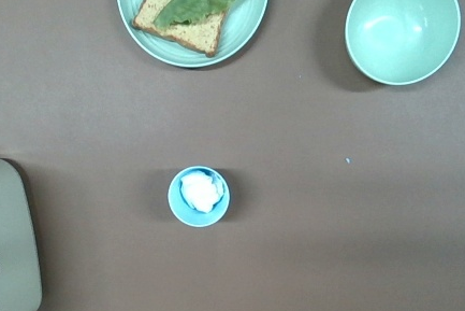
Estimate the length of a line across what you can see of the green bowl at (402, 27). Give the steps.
True size ≈ 13.2 cm
Opposite edges: (346, 25), (460, 25)
Size in the image = 460 - 346 = 114 px
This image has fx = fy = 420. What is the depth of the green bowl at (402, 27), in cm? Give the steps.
Distance = focal length × true size / size in the image = 420 × 13.2 / 114 = 48.6 cm
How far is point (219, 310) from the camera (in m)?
0.632
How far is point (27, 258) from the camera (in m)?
0.587
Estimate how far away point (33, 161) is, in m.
0.611
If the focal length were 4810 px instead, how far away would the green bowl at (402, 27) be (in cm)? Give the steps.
Distance = focal length × true size / size in the image = 4810 × 13.2 / 114 = 556.9 cm
